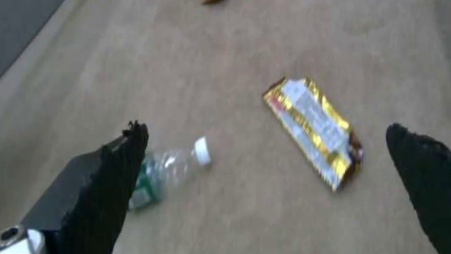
(1) What is the length of the wrapper near <315, 132> at its widest or tallest, whichever is longer, in inches? Format: JSON
Solution: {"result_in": 7}
(2) What is the Euclidean distance between the wrapper near <315, 132> and the bottle near <168, 170>, in inches? Format: JSON
Solution: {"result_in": 9}
(3) What's the distance from my viewpoint to the bottle near <168, 170>, in inches? Format: JSON
Solution: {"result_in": 18}
